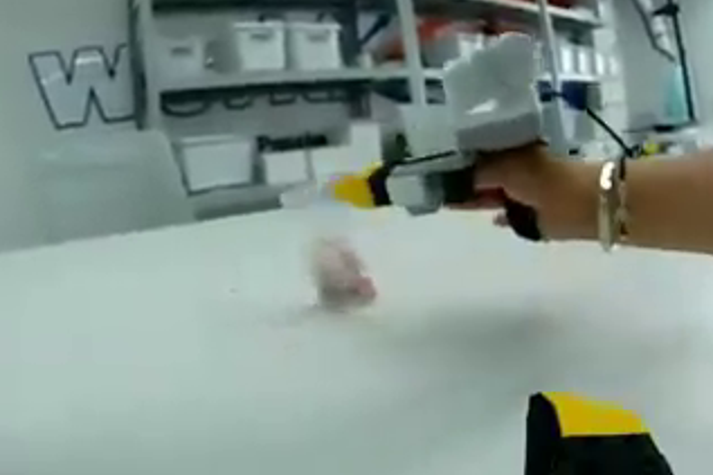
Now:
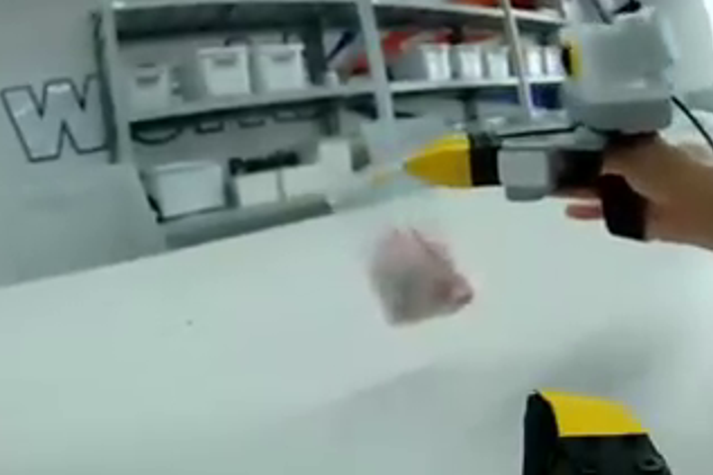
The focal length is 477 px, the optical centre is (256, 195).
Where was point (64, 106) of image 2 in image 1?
[92, 74]
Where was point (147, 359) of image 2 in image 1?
[187, 325]
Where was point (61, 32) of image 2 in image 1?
out of view
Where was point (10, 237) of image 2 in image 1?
[31, 202]
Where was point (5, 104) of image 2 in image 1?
[33, 69]
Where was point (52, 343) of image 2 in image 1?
[80, 306]
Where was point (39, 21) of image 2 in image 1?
out of view
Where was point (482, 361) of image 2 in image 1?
[552, 340]
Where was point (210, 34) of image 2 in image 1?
[245, 9]
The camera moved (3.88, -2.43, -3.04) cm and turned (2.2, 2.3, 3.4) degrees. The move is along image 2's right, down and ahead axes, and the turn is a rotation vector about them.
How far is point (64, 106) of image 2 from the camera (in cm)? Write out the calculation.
Same point in image 1: (92, 74)
Lens distortion: too large to triangulate
Estimated depth ~ 242.9 cm
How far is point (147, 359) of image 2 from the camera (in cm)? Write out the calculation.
Same point in image 1: (187, 325)
Lens distortion: too large to triangulate
Estimated depth ~ 48.4 cm
